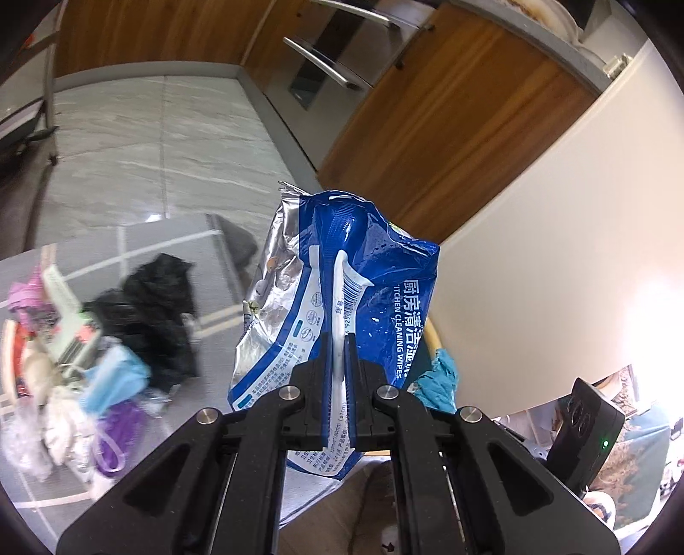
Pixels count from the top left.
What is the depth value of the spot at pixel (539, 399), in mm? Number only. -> 283
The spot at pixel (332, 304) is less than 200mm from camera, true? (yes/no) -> Yes
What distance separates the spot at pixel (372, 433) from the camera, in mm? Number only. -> 64
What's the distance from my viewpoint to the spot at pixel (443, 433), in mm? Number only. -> 64
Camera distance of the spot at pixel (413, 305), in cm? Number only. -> 13.2
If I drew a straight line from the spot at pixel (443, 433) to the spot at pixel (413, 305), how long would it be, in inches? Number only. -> 3.0
